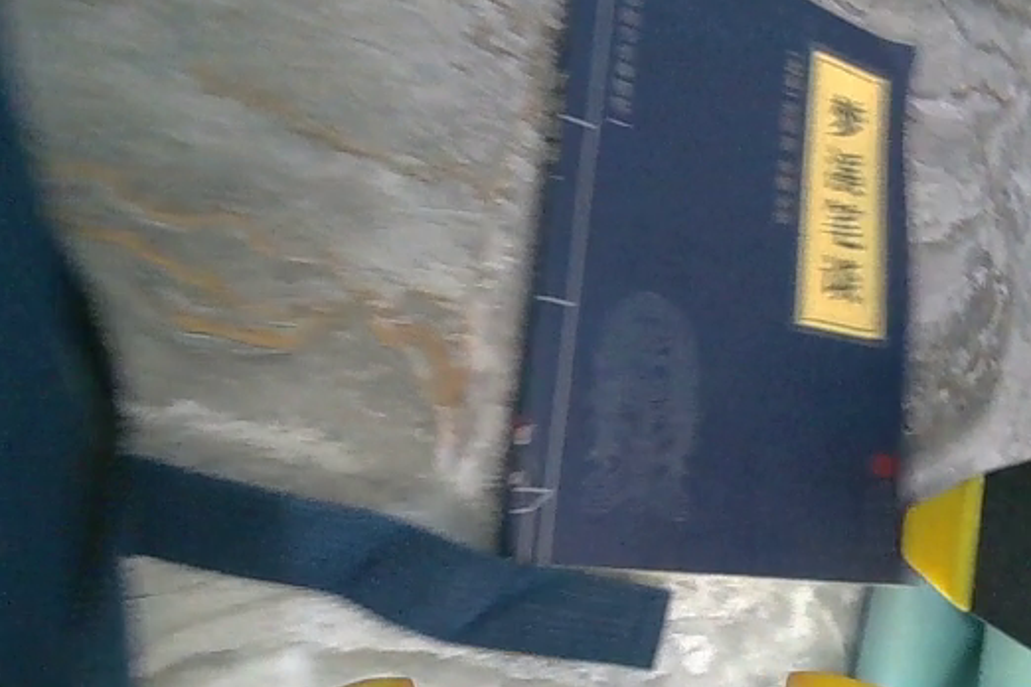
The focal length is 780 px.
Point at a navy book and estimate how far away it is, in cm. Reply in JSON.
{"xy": [715, 372], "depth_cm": 22.3}
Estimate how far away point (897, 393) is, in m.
0.253
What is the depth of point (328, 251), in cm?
18.0
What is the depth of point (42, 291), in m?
0.147
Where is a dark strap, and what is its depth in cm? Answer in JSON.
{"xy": [451, 593], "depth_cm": 19.2}
